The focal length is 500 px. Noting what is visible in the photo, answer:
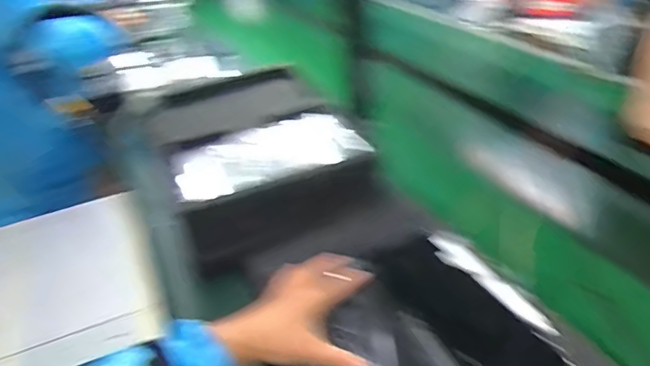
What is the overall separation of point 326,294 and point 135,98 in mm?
609

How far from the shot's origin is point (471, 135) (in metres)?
1.008

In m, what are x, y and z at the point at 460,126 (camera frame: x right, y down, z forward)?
(0.273, -0.113, 1.009)

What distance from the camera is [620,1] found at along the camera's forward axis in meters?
1.361

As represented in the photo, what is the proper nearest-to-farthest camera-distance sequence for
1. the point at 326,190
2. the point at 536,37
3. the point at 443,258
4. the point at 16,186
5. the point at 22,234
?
the point at 443,258 < the point at 326,190 < the point at 22,234 < the point at 16,186 < the point at 536,37

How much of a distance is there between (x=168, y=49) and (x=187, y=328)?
1020 mm

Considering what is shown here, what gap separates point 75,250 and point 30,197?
9.47 inches

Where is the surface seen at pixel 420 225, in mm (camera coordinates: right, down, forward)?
(122, 55, 640)

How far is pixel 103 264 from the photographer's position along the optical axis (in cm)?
103.8

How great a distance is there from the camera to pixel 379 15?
4.394ft

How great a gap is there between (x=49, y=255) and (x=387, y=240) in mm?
745

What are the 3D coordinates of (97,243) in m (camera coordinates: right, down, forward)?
(-0.467, 0.124, 1.030)

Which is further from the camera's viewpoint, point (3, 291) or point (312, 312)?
point (3, 291)

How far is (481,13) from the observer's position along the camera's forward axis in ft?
6.155

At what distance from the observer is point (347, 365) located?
0.500 m

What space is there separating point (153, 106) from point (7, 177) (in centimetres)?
42.9

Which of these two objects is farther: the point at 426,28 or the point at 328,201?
the point at 426,28

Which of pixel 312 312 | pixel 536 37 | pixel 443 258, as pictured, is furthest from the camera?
pixel 536 37

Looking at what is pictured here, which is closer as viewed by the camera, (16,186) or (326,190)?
(326,190)

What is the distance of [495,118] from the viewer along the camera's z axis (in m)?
0.991

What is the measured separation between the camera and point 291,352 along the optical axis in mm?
497

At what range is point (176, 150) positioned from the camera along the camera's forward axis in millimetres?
786

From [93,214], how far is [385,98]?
0.630 metres
